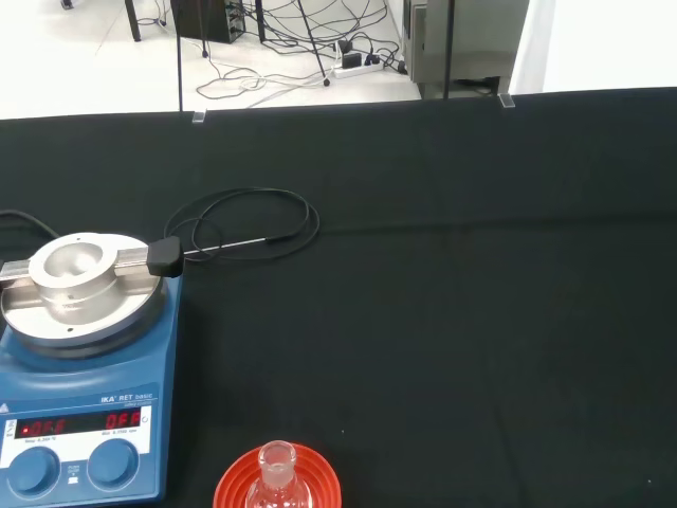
Question: Estimate the true distance between the stand at pixel 238,488 and the spot at 260,334. Round it.
Answer: roughly 20 centimetres

Question: 30 centimetres — is the spot at 615,383 closer than that to the camera? (Y/N)
Answer: N

Question: Tell me the distance between the camera and the spot at 68,49. Round it.
Answer: Approximately 285 centimetres.

Question: what is distance of the stand at pixel 238,488 to the camera
Round it.
Answer: About 49 centimetres from the camera.

Question: is the spot at 260,334 nearer to camera compared to the spot at 68,336
(Y/N)
Answer: N

Question: Estimate the true distance between the spot at 68,336 and the spot at 514,375. Round it.
Answer: It's about 41 centimetres.

Question: When you look at this photo, can you tell me which of the two, the spot at 298,343 or the spot at 540,76, is positioned farther away from the camera that took it?
Answer: The spot at 540,76.

